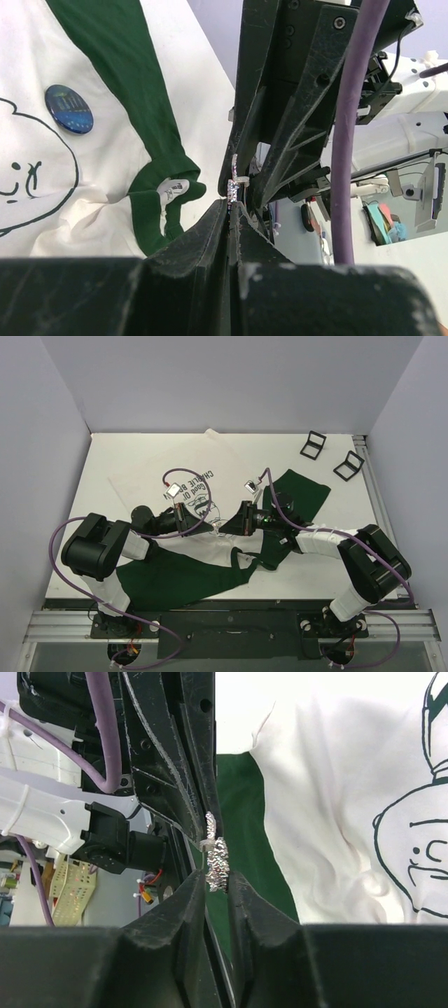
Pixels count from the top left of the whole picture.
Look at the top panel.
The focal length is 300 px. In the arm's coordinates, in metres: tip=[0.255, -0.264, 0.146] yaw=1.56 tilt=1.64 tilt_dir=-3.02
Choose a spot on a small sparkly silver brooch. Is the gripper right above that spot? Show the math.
Small sparkly silver brooch: at (233, 187)
Where the gripper would land: (51, 268)
Offset right in the picture ≈ -0.002 m
Offset up in the picture ≈ 0.009 m
Picture right, in the arm's axes = (cos(yaw), sin(yaw)) = (cos(1.56), sin(1.56)) = (0.011, 1.000)
Picture up, in the arm's axes = (-sin(yaw), cos(yaw)) = (-1.000, 0.011)
Move = offset right × picture right + offset up × picture up = -0.002 × (0.011, 1.000) + 0.009 × (-1.000, 0.011) = (-0.009, -0.002) m
New position = tip + move = (0.255, -0.264) + (-0.009, -0.002) = (0.246, -0.266) m
Length of the move = √((-0.009)² + (-0.002)²) = 0.009 m
Lined up (within 0.02 m)? 0.009 < 0.02, so yes
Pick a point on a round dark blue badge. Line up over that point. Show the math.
Round dark blue badge: at (68, 109)
Where the gripper would land: (51, 268)
Offset right in the picture ≈ -0.051 m (measured in the arm's xy plane; from this camera angle, the point appears right of the landing spot)
Offset up in the picture ≈ 0.114 m
Picture right, in the arm's axes = (cos(yaw), sin(yaw)) = (cos(1.56), sin(1.56)) = (0.011, 1.000)
Picture up, in the arm's axes = (-sin(yaw), cos(yaw)) = (-1.000, 0.011)
Move = offset right × picture right + offset up × picture up = -0.051 × (0.011, 1.000) + 0.114 × (-1.000, 0.011) = (-0.115, -0.050) m
New position = tip + move = (0.255, -0.264) + (-0.115, -0.050) = (0.140, -0.314) m
Length of the move = √((-0.115)² + (-0.050)²) = 0.125 m
Lined up before the move (within 0.02 m)? 0.125 ≥ 0.02, so no
